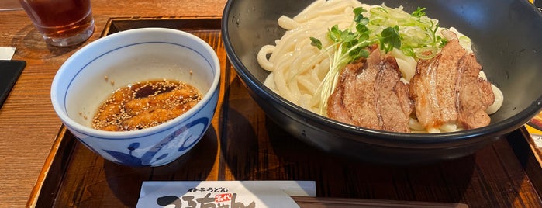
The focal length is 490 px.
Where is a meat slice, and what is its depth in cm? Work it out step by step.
Position in the image: (450, 90)
Edges: (434, 57), (469, 128)
Size in the image = sqrt((469 - 434)^2 + (128 - 57)^2) = 79 px
Actual size: about 6.0 cm
Distance from the camera = focal length * actual size / size in the image = 490 * 6.0 / 79 = 37.2 cm
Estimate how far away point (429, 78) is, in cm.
37.5
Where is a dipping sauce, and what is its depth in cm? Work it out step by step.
Position in the image: (145, 105)
Edges: (92, 119), (198, 91)
Size in the image = sqrt((198 - 92)^2 + (119 - 91)^2) = 110 px
Actual size: about 8.6 cm
Distance from the camera = focal length * actual size / size in the image = 490 * 8.6 / 110 = 38.3 cm
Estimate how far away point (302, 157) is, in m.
0.369
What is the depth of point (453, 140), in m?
0.293
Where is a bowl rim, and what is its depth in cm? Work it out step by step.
Position in the image: (148, 130)
Edges: (52, 103), (219, 67)
Size in the image = sqrt((219 - 52)^2 + (103 - 67)^2) = 171 px
Actual size: about 11.3 cm
Distance from the camera = focal length * actual size / size in the image = 490 * 11.3 / 171 = 32.4 cm
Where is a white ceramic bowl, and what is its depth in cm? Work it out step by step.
Position in the image: (129, 70)
Edges: (53, 104), (219, 79)
Size in the image = sqrt((219 - 53)^2 + (104 - 79)^2) = 168 px
Actual size: about 12.9 cm
Distance from the camera = focal length * actual size / size in the image = 490 * 12.9 / 168 = 37.6 cm
